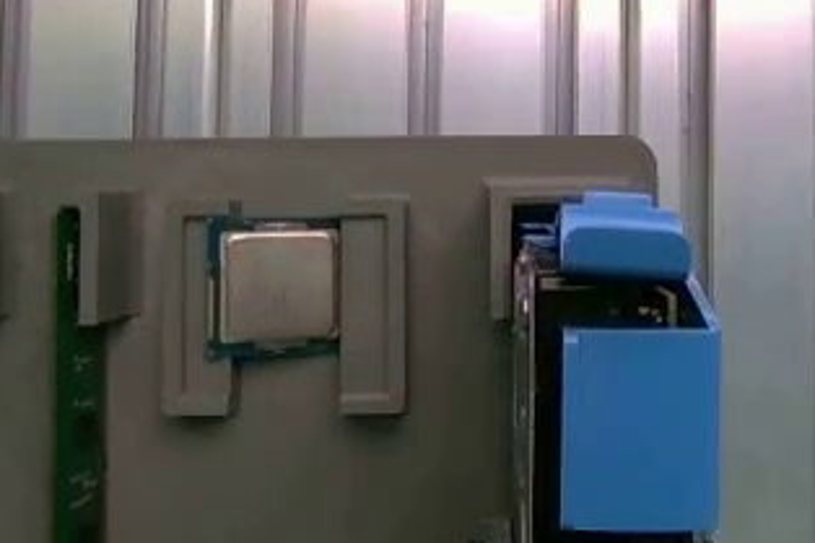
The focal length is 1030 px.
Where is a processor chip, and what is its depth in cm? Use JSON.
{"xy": [276, 284], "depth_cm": 27.6}
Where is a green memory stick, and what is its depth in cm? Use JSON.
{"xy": [71, 474], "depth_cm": 26.3}
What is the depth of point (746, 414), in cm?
29.5
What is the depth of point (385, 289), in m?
0.280
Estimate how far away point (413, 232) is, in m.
0.286
